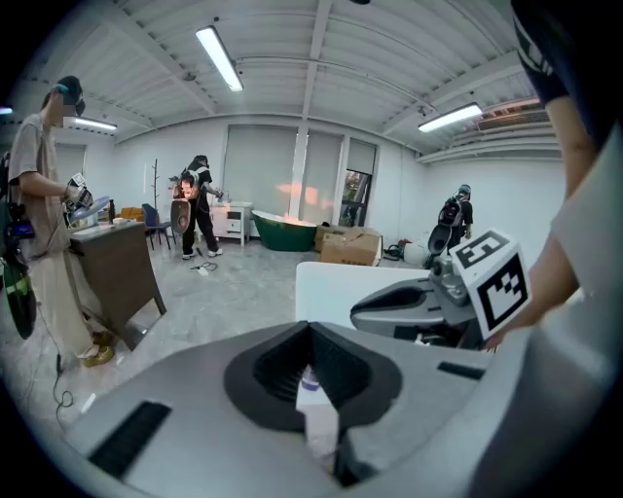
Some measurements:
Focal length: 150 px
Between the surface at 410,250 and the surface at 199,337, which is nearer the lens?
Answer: The surface at 199,337 is closest.
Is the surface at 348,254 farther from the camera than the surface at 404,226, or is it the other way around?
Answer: The surface at 404,226 is deeper.
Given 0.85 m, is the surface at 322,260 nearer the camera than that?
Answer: no
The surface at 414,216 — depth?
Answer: Approximately 3.48 m.
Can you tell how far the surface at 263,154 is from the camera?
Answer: It's roughly 2.78 m from the lens.
